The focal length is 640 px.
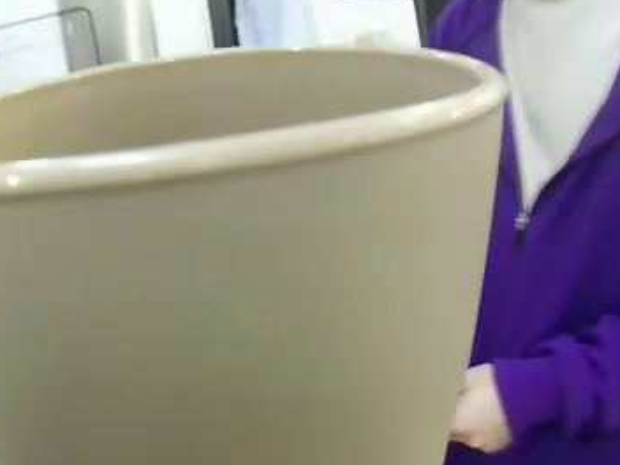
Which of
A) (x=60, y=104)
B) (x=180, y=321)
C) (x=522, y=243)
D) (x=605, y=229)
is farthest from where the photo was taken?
(x=522, y=243)

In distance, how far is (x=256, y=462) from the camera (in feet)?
0.218

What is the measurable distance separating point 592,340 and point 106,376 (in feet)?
1.805

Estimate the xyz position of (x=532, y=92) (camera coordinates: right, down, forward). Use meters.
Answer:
(0.215, -0.138, 0.582)

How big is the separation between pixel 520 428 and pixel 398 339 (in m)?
0.525

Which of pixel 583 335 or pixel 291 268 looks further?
pixel 583 335

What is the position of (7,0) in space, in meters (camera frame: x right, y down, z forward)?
(-1.828, -1.509, 3.513)

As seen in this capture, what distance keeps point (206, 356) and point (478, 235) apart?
35mm

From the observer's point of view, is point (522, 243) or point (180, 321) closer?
point (180, 321)

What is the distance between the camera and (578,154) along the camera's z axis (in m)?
0.524

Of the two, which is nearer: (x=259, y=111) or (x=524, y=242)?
(x=259, y=111)

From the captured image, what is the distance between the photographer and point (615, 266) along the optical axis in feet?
1.745

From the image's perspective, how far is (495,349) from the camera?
611mm

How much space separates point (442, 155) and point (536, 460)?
2.029ft

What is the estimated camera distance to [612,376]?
506mm

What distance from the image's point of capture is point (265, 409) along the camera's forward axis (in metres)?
0.064

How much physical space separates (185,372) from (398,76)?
2.52 inches

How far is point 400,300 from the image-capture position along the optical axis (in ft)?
0.215

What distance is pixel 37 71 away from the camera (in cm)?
369.0

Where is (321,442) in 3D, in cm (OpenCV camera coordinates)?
(0.2, 2.3, 6.8)

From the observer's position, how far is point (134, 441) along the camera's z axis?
0.063 m

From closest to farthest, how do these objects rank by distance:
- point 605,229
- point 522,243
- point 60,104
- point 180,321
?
point 180,321 → point 60,104 → point 605,229 → point 522,243

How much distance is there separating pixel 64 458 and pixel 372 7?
10.453 feet
